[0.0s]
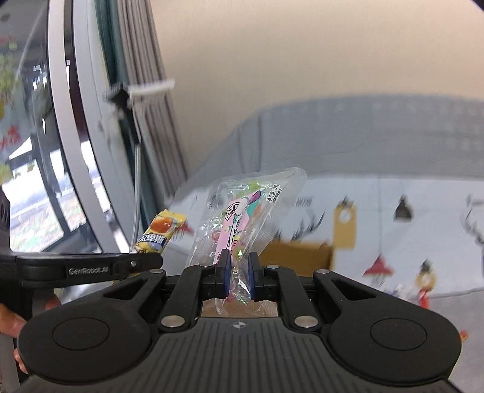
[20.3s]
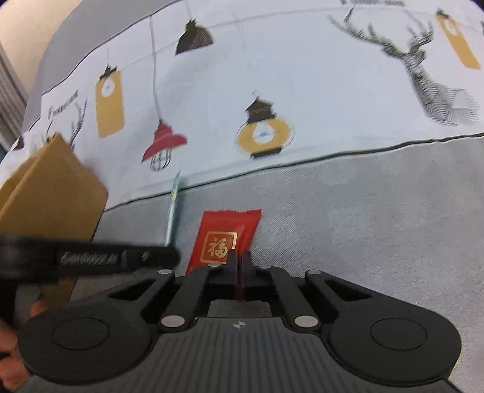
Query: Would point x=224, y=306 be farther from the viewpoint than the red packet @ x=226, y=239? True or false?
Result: False.
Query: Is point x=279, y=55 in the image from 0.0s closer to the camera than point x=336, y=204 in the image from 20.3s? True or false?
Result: False.
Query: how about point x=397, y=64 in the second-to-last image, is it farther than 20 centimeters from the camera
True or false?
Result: True.
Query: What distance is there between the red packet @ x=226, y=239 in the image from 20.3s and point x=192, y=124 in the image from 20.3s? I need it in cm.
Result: 17.2 centimeters.
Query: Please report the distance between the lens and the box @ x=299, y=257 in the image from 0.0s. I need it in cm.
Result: 48.7 centimeters.
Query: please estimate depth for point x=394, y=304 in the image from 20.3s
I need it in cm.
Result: 5.7 centimeters.
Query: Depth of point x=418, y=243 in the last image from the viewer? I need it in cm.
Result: 12.7 centimeters.
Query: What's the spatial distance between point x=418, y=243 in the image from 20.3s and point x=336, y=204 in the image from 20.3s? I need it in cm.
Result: 7.5 centimeters.
